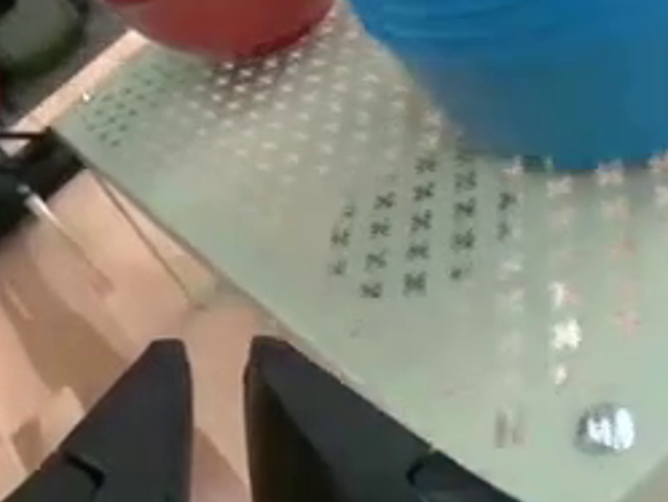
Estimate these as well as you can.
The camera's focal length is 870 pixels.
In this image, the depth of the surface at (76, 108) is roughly 400 millimeters.
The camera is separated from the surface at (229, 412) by 416 millimeters.
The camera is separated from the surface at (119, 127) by 362 millimeters.
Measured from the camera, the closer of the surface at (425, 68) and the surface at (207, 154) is the surface at (425, 68).
